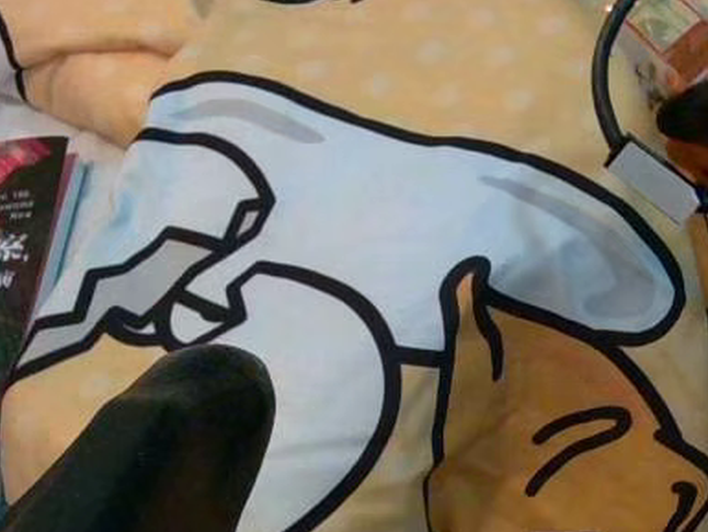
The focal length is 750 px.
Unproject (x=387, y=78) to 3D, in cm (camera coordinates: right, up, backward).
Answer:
(1.5, 8.1, -33.5)

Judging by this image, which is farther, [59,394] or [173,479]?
[59,394]

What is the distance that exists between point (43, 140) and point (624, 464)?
327mm

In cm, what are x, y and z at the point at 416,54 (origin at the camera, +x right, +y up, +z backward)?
(2.8, 9.3, -33.9)

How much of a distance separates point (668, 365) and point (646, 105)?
0.11 metres

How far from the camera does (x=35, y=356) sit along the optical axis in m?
0.31

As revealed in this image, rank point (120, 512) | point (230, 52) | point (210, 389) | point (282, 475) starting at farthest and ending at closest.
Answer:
point (230, 52), point (282, 475), point (210, 389), point (120, 512)

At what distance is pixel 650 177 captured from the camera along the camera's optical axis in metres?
0.25

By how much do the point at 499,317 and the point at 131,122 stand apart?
0.742 ft

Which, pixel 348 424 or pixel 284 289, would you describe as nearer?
pixel 348 424

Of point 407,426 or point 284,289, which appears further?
point 284,289

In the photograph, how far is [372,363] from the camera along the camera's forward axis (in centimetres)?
26.2

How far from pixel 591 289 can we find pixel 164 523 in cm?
23.5

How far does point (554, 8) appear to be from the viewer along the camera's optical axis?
33.9cm

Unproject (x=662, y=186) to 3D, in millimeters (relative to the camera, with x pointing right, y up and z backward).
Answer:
(104, 27, -246)

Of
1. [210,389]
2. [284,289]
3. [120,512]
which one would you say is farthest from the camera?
[284,289]

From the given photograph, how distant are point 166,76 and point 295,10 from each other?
7.2 centimetres

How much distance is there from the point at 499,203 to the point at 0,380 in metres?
0.21

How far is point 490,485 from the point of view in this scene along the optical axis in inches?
11.68

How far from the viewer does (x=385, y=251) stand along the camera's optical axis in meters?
0.28

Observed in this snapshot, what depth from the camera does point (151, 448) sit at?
0.236 feet

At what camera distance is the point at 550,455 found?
0.975ft

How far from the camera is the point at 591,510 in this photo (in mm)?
300
